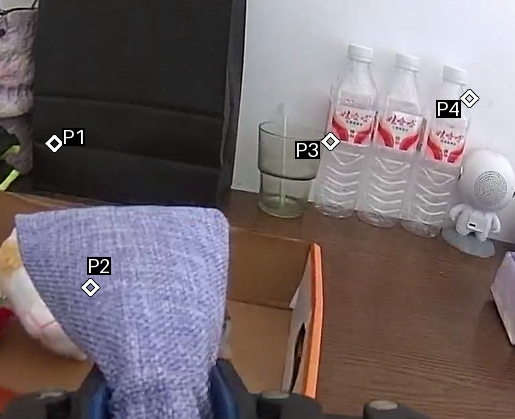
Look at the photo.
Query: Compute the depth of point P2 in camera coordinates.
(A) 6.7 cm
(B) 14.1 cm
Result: B
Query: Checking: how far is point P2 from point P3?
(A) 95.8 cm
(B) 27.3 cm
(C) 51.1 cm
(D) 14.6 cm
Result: C
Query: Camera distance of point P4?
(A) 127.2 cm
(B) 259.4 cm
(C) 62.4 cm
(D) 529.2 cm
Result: C
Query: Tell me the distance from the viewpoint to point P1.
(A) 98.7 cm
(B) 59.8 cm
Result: B
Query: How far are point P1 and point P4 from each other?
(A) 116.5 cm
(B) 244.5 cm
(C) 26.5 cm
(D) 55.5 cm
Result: D
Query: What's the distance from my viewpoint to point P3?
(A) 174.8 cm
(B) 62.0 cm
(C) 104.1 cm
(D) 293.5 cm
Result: B
